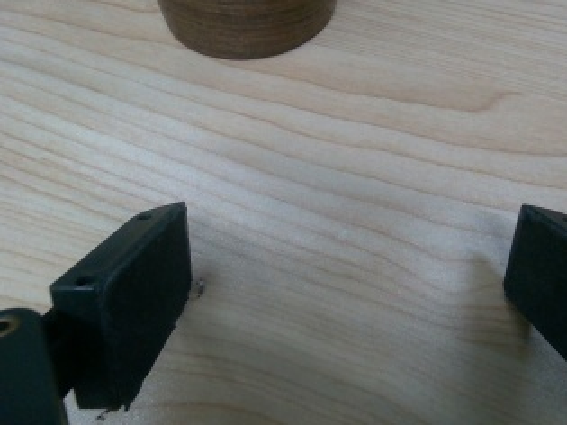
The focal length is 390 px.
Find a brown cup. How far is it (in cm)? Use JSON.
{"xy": [231, 24], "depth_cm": 12.6}
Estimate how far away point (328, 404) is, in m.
0.09
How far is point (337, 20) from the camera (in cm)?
14.8
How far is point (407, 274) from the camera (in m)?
0.10
